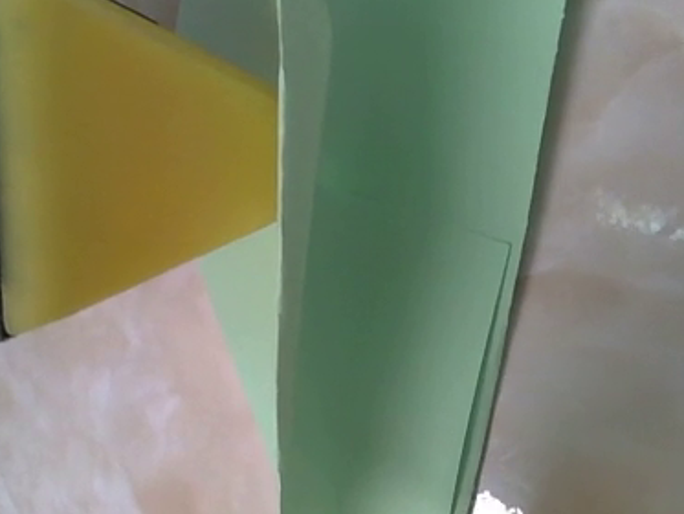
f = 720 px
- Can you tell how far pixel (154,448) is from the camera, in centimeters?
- 16.8 centimeters.
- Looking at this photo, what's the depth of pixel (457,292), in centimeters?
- 10.6 centimeters.
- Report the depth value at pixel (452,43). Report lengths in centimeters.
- 10.7 centimeters.
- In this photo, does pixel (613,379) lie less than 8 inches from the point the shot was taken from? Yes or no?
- Yes.
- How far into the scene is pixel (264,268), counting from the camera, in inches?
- 5.5 inches.
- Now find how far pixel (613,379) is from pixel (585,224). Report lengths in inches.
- 0.8 inches.
